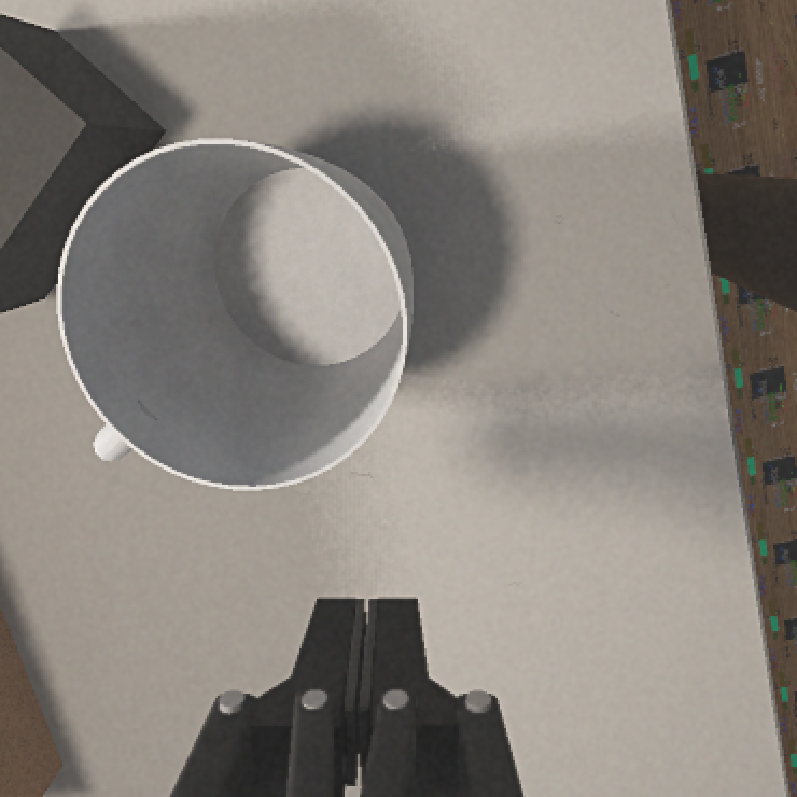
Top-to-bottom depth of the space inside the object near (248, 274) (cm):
10.4 centimetres
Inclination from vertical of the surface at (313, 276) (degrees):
90°
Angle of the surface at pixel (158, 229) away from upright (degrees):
4°
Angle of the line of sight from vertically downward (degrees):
18°
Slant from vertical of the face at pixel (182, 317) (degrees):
5°
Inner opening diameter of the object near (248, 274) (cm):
8.6 centimetres
